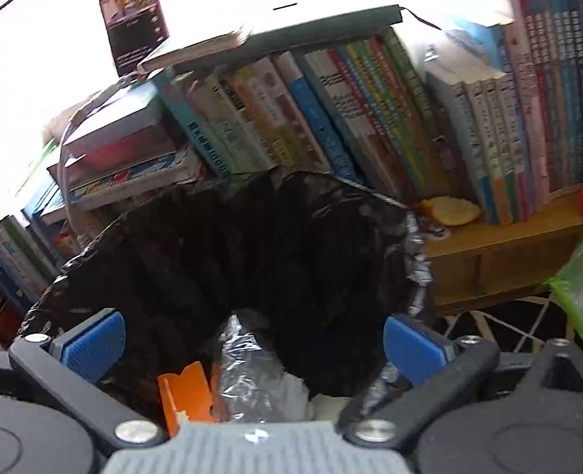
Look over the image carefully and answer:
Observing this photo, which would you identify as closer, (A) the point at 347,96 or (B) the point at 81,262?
(B) the point at 81,262

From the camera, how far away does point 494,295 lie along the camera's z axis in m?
0.418

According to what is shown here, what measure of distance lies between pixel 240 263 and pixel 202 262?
0.034 m

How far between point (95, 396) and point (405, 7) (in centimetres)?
34.2

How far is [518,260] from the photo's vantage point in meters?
0.393

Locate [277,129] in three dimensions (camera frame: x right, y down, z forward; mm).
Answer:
(-12, -102, 380)

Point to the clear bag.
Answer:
[252,376]

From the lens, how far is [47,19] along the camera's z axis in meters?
0.475

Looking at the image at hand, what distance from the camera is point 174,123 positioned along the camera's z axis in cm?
37.4

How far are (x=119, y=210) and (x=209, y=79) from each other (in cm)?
17.2

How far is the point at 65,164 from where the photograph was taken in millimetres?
364

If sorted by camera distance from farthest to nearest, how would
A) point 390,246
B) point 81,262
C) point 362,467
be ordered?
point 81,262
point 390,246
point 362,467

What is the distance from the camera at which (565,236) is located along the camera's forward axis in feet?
1.203

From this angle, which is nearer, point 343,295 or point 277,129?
point 343,295

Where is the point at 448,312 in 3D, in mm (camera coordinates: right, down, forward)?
(173, 84, 424)

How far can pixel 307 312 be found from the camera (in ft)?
1.200

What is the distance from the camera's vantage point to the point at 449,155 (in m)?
0.389

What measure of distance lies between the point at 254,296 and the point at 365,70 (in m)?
0.228
